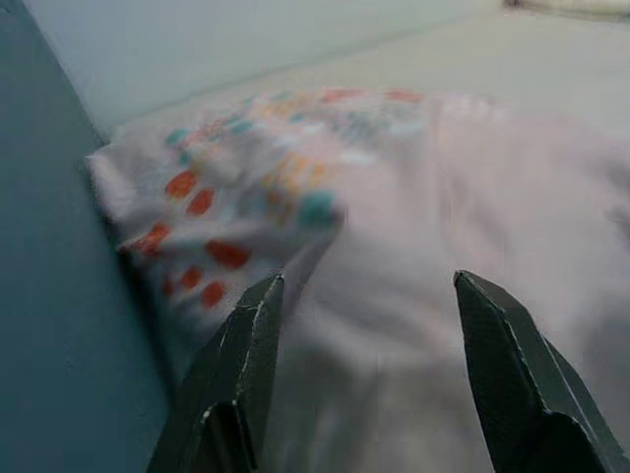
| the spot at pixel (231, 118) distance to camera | 12.4 in. |
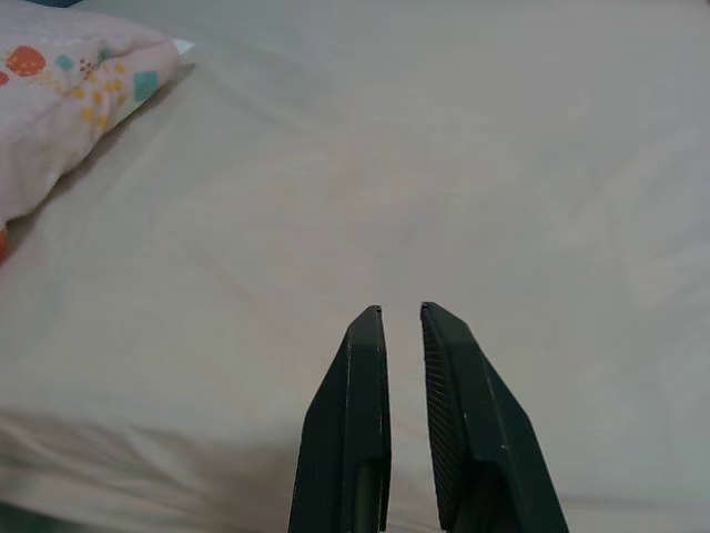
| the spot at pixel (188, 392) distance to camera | 12.0 in. |
